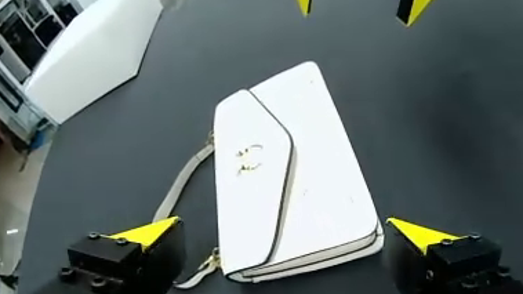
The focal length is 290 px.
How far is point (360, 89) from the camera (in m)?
0.35
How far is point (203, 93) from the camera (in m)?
0.46
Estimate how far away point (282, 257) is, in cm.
20.4
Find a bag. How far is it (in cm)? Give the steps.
Location: (291, 174)
Endpoints: (217, 204), (354, 152)
Apparent size = √((354 - 217)² + (204 - 152)²) = 147 px
Actual size ≈ 13.1 cm
Depth = focal length · actual size / apparent size = 290 · 13.1 / 147 = 25.8 cm
